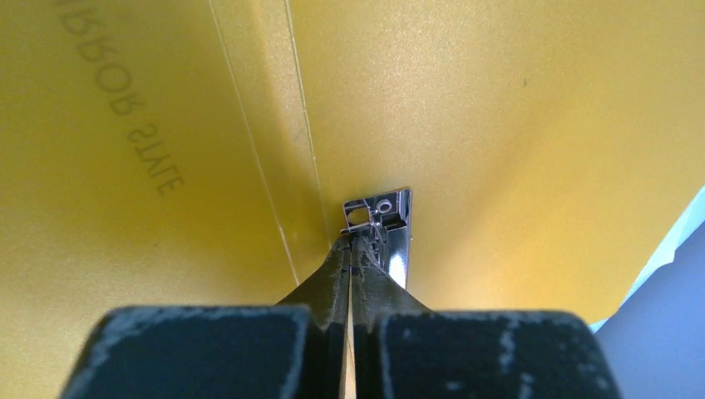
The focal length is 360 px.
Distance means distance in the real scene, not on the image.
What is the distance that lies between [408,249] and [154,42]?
12.5 centimetres

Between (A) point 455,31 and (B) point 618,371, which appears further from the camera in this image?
(B) point 618,371

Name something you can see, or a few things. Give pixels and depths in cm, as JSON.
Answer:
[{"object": "single metal clip", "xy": [384, 218], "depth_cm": 14.9}]

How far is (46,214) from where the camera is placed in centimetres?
9.3

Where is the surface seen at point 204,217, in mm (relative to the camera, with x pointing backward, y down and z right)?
(-113, 6, -48)

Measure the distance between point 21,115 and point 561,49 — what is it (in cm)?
17.0

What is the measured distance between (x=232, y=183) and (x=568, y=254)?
0.736 feet

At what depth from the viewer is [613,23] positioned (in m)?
0.138

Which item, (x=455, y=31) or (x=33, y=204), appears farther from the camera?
(x=455, y=31)

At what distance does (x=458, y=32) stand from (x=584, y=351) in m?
0.108

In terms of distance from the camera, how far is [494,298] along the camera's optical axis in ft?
0.744

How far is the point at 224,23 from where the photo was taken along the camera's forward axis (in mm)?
87

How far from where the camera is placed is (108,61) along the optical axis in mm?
81

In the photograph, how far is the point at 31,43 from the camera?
0.073 m

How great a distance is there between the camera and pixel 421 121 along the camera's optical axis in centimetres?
13.0

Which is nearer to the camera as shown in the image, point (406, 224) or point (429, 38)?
point (429, 38)

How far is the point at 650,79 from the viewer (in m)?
0.168

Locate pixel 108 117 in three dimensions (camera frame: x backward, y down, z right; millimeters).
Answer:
(-87, -20, -61)
